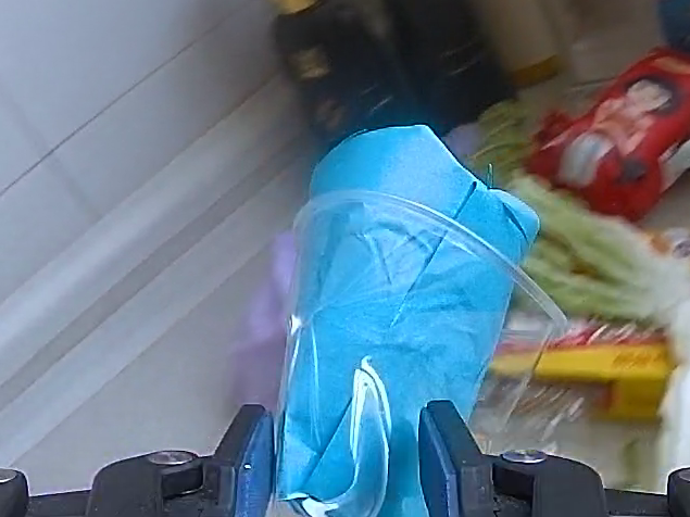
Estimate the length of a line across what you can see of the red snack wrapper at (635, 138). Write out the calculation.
Real size: about 5.4 cm
Endpoints: (603, 87), (667, 190)
Apparent size = sqrt((667 - 603)^2 + (190 - 87)^2) = 121 px
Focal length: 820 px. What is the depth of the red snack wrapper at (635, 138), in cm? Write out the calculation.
Depth = focal length * real size / apparent size = 820 * 5.4 / 121 = 36.6 cm
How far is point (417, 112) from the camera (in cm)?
43.2
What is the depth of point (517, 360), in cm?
29.5
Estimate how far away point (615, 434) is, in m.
0.286
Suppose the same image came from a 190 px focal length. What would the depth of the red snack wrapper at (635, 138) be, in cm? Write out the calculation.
Depth = focal length * real size / apparent size = 190 * 5.4 / 121 = 8.5 cm
